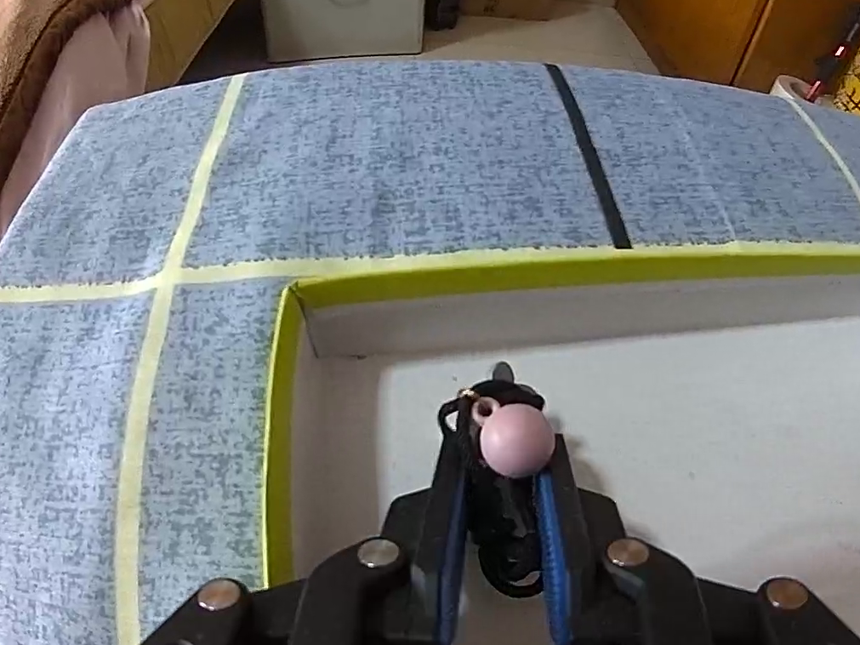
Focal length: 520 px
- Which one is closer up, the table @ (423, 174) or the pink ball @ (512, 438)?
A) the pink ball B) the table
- A
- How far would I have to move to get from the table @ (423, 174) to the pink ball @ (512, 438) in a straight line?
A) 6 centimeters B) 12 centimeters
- B
